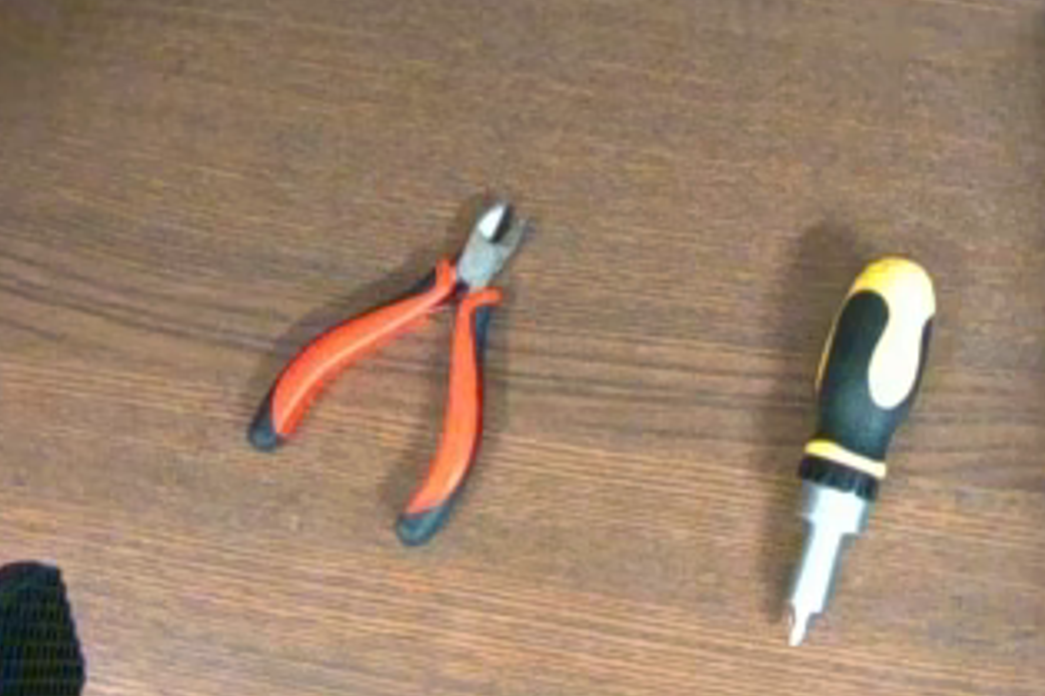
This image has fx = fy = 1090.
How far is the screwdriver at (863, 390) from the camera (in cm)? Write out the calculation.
Real size ≈ 11.3 cm
Opposite edges: (789, 615), (907, 262)
Size in pixels = √((907 − 789)² + (615 − 262)²) = 372 px
Depth = focal length × real size / size in pixels = 1090 × 11.3 / 372 = 33.1 cm
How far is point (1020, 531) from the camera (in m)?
0.34
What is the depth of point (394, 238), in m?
0.36
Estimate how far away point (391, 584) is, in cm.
33.1
